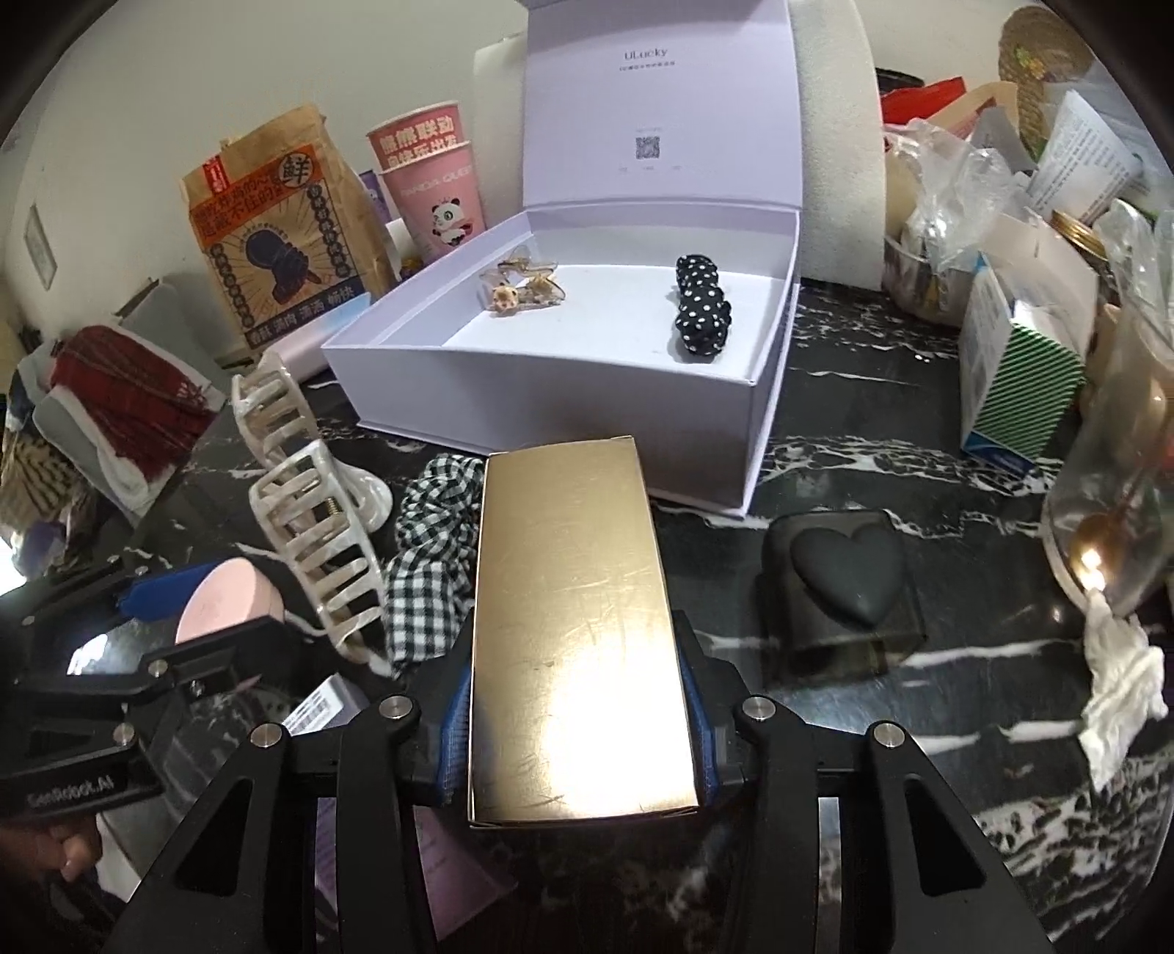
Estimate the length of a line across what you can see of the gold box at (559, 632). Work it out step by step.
Physical span ≈ 4.3 cm
Edges: (473, 640), (670, 623)
Apparent span = √((670 - 473)² + (640 - 623)²) = 198 px
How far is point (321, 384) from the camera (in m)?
0.32
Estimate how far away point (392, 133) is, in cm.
25.6
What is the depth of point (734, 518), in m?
0.16
